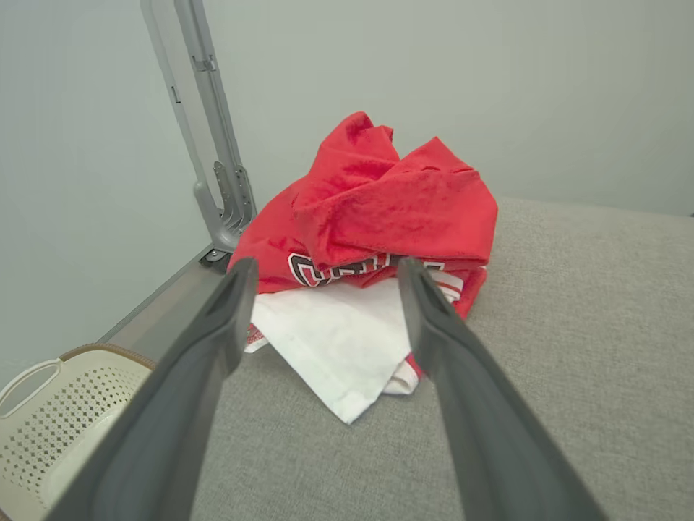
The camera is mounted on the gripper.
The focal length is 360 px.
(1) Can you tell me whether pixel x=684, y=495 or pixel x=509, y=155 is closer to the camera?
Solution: Pixel x=684, y=495
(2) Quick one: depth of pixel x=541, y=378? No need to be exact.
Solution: 24 centimeters
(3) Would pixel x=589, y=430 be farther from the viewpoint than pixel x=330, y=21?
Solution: Nope
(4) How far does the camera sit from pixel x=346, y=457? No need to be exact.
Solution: 21 centimeters
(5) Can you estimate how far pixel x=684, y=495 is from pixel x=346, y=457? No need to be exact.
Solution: 17 centimeters
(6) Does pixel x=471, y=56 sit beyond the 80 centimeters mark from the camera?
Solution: Nope
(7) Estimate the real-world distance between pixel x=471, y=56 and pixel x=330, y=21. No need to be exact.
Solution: 23 centimeters
